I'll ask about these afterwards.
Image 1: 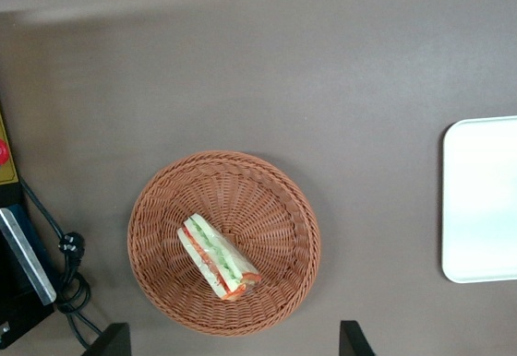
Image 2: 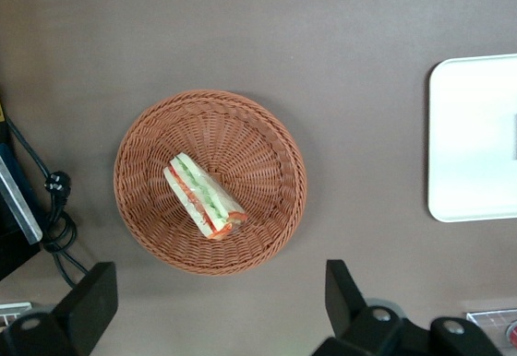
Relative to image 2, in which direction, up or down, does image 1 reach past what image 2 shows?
up

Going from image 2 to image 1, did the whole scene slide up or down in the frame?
down

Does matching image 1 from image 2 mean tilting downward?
no

